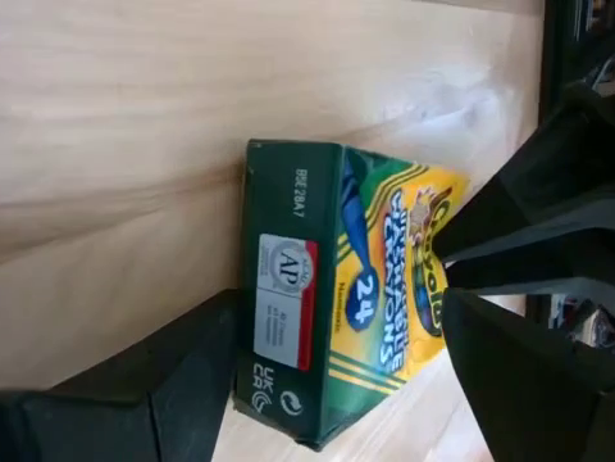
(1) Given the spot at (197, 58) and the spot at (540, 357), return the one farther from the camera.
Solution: spot at (197, 58)
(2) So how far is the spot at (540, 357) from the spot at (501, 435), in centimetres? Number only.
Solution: 2
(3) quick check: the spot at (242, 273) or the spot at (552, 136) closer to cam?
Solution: spot at (242, 273)
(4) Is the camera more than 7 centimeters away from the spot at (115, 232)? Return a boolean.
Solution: true
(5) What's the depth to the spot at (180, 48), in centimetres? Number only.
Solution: 9
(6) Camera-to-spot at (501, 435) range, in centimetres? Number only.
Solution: 8
